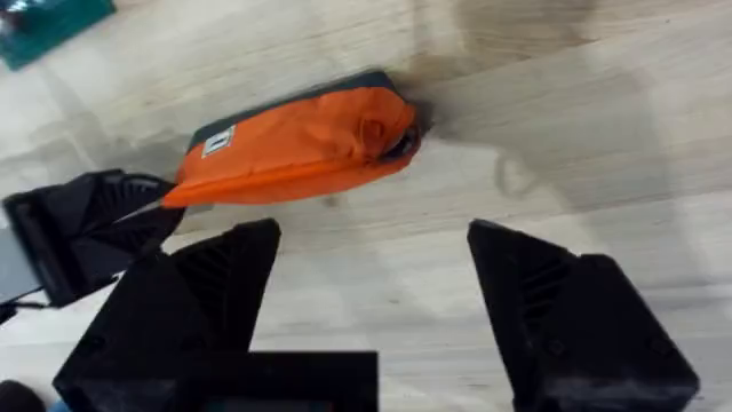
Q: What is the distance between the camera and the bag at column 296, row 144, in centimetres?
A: Approximately 30.5 cm
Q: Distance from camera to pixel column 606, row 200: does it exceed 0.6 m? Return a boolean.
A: False
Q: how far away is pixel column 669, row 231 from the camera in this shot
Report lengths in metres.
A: Approximately 0.345 m
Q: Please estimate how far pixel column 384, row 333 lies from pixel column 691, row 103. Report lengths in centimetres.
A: Approximately 35.3 cm
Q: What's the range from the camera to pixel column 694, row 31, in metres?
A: Approximately 0.285 m
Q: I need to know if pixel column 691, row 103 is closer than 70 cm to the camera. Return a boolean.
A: True
